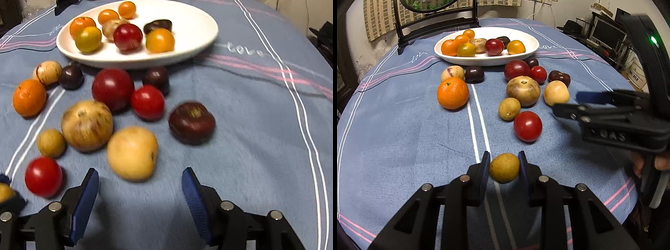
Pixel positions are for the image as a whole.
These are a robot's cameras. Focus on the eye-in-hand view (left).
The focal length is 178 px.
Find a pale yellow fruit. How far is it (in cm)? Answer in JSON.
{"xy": [131, 152], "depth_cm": 11.6}
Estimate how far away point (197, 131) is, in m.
0.13
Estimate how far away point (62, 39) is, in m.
0.24
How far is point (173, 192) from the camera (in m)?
0.12
